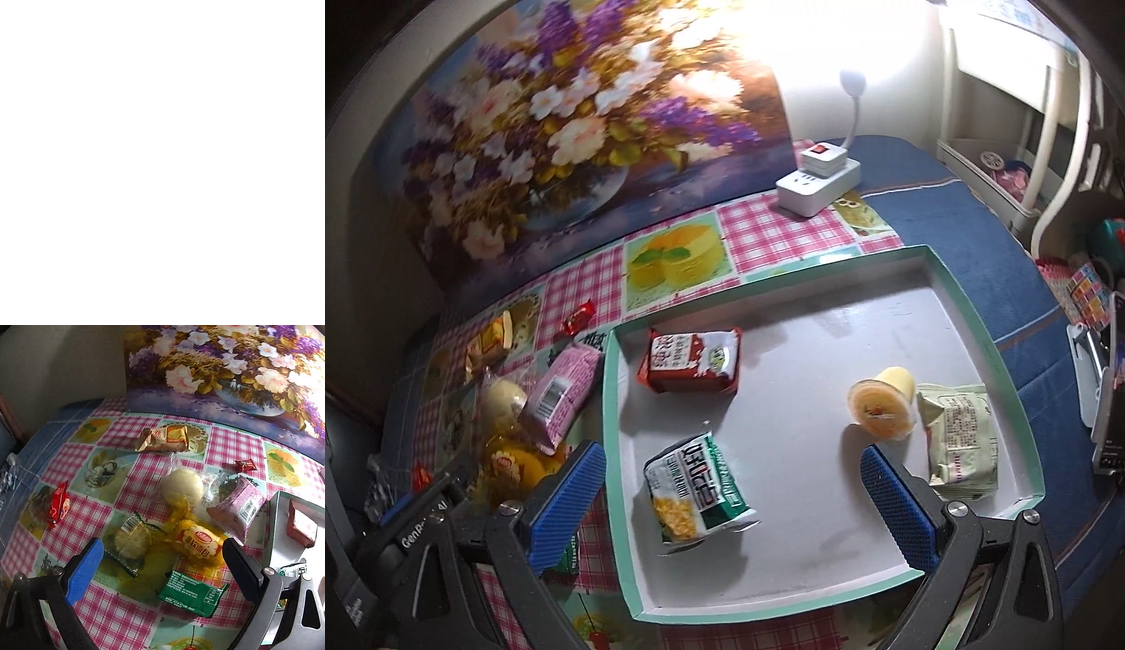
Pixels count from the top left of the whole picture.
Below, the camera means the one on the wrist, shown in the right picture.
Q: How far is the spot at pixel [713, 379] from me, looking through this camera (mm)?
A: Approximately 213 mm.
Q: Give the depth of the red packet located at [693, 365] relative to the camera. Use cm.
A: Around 22.0 cm.
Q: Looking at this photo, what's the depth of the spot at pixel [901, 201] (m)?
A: The depth is 0.296 m.
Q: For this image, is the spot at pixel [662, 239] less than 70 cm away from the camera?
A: yes
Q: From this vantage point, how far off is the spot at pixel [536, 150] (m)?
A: The depth is 0.259 m.
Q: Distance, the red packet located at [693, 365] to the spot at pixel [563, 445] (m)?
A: Looks like 0.131 m.
